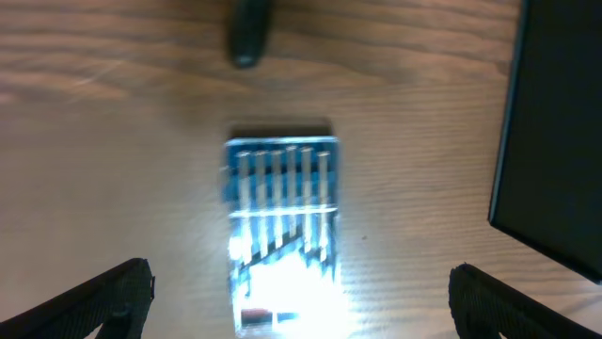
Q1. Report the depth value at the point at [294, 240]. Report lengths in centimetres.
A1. The distance between the lens and the point at [294, 240] is 20.7 centimeters.

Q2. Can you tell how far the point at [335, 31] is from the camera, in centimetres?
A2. The point at [335, 31] appears at a camera distance of 19.3 centimeters.

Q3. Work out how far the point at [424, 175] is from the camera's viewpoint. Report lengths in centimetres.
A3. The photo places the point at [424, 175] at a depth of 22.0 centimeters.

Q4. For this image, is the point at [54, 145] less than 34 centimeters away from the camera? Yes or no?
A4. Yes.

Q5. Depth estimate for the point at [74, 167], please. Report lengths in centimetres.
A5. The estimated depth of the point at [74, 167] from the camera is 18.8 centimeters.

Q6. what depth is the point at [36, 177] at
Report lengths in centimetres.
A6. From the viewpoint of this photo, the point at [36, 177] is 18.7 centimeters away.

